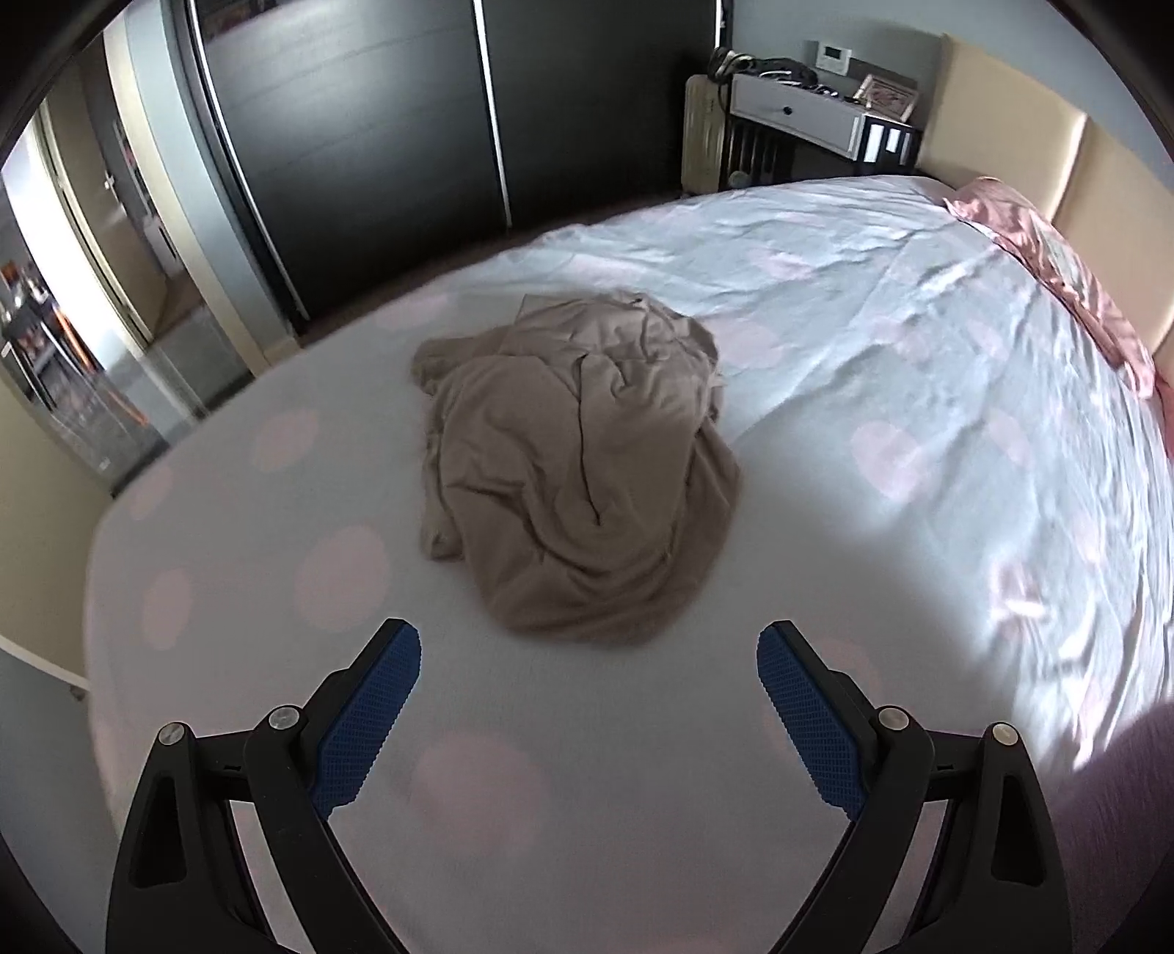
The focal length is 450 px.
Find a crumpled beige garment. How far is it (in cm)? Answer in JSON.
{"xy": [578, 470], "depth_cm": 24.0}
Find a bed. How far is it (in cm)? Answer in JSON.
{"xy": [880, 307], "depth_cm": 36.0}
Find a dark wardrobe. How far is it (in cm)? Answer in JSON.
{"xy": [352, 146], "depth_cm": 80.1}
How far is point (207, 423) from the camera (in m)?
0.314
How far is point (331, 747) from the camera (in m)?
0.062
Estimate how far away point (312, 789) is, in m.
0.053
